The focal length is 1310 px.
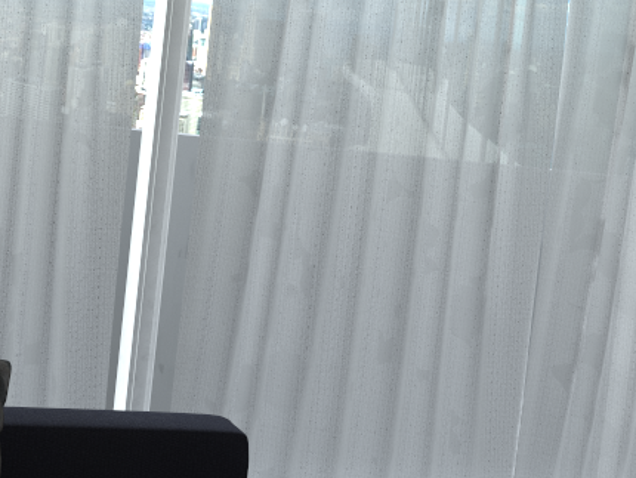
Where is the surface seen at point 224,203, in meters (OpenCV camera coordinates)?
(-0.26, -0.10, 3.66)

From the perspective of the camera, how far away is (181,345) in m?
3.63

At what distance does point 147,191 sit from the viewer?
3.68 metres

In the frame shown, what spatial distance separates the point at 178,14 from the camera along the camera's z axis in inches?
143

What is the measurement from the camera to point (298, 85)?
12.0 feet

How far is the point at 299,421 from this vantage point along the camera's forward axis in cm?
378

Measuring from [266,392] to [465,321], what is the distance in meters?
0.64

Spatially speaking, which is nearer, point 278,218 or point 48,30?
point 48,30

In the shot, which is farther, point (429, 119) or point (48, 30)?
point (429, 119)

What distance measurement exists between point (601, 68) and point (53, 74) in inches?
66.3

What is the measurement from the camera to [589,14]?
4.01 meters

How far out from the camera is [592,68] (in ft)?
13.4

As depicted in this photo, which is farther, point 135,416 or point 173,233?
point 173,233

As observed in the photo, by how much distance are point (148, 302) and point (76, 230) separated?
1.04 feet

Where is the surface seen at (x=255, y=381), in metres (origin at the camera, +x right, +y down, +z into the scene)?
(-0.18, 0.40, 3.72)

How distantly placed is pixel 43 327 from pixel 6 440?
2.18 feet

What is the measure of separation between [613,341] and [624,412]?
22 cm

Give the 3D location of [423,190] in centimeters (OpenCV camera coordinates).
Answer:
(30, -14, 384)

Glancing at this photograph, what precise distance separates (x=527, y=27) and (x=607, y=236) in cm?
71

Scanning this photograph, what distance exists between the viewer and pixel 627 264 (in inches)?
166

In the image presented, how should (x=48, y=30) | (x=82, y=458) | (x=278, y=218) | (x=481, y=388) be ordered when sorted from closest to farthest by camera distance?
1. (x=82, y=458)
2. (x=48, y=30)
3. (x=278, y=218)
4. (x=481, y=388)

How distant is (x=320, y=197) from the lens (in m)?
3.73

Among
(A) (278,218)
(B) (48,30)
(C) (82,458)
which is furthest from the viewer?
(A) (278,218)
